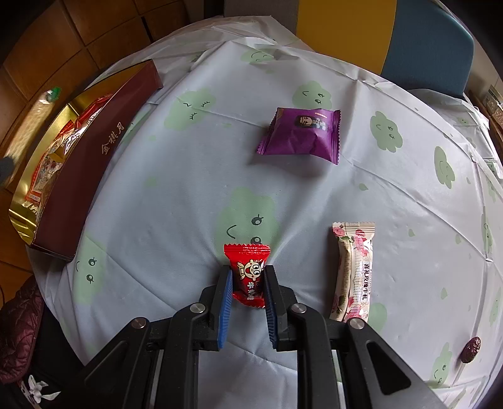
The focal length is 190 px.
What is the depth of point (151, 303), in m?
0.119
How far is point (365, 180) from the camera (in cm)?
13.9
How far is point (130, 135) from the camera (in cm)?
18.3
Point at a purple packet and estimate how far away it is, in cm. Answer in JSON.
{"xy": [295, 131], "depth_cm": 13.1}
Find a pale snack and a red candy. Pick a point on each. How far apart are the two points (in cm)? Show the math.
Pale snack: pixel (351, 300), depth ≈ 10.0 cm
Red candy: pixel (247, 259), depth ≈ 11.4 cm
Offset across the image ≈ 6.9 cm
Depth offset = 11.4 - 10.0 = 1.4 cm
Straight-line distance = √(offset across the image² + depth offset²) = √(6.9² + 1.4²) = 7.0 cm
